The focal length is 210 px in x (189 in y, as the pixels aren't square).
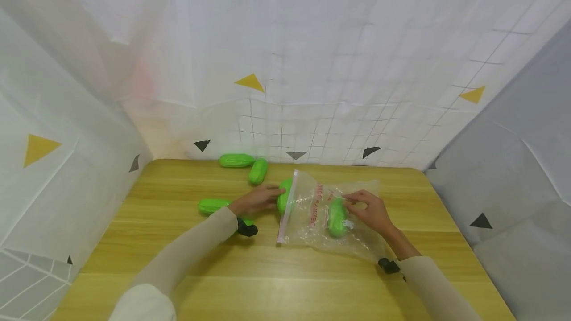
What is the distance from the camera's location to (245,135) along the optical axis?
0.687 metres

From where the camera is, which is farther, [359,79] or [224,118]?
[224,118]

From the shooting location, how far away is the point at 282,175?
0.745 m

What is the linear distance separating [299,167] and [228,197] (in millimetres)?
277

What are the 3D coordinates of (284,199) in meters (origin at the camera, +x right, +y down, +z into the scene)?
(0.012, 0.112, 0.576)

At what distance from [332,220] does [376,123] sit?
350 mm

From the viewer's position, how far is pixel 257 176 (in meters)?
0.679

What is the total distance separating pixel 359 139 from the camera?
69.5cm

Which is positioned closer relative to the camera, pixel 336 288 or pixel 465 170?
pixel 336 288

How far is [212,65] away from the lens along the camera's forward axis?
474mm

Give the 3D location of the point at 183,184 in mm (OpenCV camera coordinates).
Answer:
(-324, 83, 711)

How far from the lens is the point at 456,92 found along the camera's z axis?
1.772ft

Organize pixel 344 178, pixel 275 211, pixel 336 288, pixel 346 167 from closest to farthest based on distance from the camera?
pixel 336 288
pixel 275 211
pixel 344 178
pixel 346 167

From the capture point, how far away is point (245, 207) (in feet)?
1.726

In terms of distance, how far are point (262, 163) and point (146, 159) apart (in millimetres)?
403

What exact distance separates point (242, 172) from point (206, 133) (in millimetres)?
192

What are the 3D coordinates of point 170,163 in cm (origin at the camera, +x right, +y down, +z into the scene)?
(-38.9, 0.5, 75.2)

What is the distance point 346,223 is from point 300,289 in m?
0.209

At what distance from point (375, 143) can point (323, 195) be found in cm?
29.0

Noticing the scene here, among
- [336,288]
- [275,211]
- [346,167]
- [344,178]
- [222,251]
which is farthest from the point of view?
[346,167]

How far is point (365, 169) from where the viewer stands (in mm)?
789

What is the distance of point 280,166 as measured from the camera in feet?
2.544

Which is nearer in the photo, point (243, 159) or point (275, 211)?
point (275, 211)
